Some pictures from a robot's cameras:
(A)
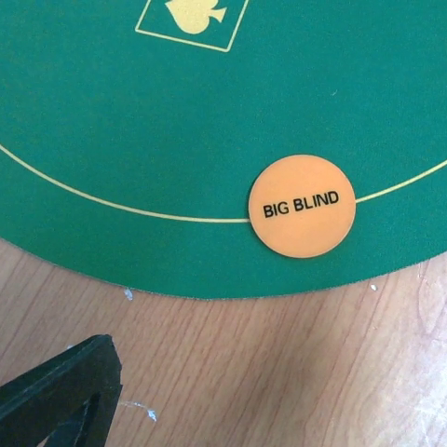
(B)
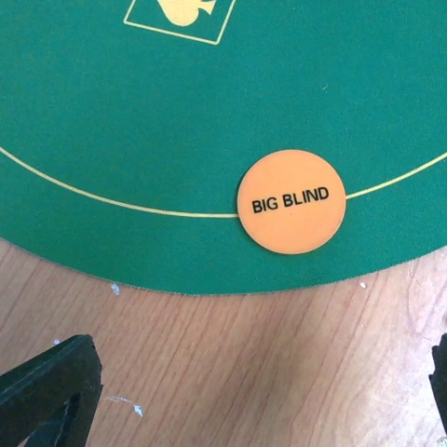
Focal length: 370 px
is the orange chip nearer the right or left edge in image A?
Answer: Right.
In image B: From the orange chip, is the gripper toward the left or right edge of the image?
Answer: Left.
